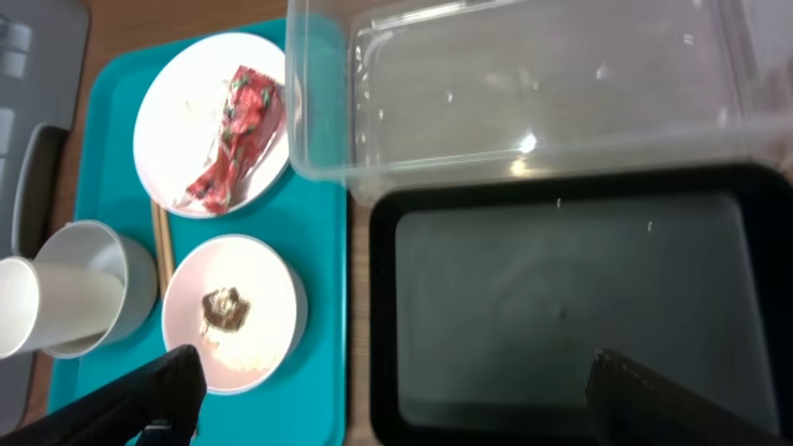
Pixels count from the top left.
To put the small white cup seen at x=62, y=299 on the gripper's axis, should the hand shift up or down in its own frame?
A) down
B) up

A

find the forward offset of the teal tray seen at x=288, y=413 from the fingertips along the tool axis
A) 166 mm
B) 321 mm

A

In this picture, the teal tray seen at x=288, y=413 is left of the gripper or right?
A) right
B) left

B

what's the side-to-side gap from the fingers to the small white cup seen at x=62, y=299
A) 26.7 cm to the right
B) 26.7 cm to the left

B

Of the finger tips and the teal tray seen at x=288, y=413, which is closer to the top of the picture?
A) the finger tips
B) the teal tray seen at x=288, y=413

A

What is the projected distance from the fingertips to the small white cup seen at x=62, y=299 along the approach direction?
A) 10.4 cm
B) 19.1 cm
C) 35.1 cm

B

